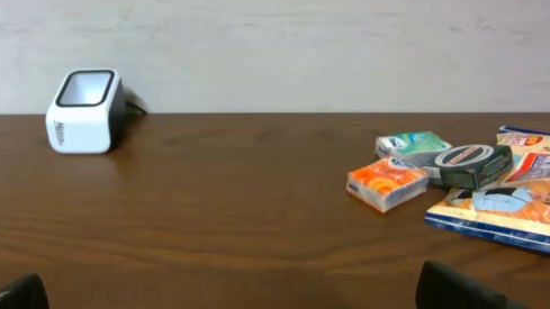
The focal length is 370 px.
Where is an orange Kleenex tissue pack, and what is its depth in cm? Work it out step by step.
Position in the image: (389, 181)
Opposite edges: (357, 196), (420, 169)
Apparent span = √((420 − 357)² + (196 − 169)²) = 69 px
True span ≈ 7.5 cm
Depth = focal length × true span ÷ apparent span = 370 × 7.5 ÷ 69 = 40.2 cm
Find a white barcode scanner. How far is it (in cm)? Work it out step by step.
Position in the image: (87, 109)
Opposite edges: (47, 111), (125, 111)
Apparent span = 125 − 47 = 78 px
True span ≈ 10.7 cm
Depth = focal length × true span ÷ apparent span = 370 × 10.7 ÷ 78 = 50.8 cm
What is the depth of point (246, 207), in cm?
39.8
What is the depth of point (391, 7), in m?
0.517
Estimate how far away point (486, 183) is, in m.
0.367
